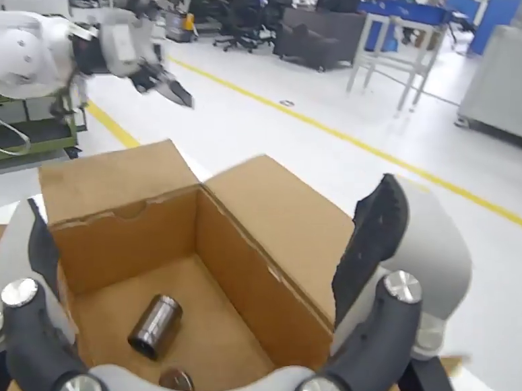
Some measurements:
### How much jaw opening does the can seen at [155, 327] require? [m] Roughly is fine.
About 0.05 m

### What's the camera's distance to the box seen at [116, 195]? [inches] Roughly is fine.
About 18 in

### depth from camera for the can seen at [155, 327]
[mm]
About 429 mm

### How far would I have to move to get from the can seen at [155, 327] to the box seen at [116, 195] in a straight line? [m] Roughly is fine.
About 0.19 m

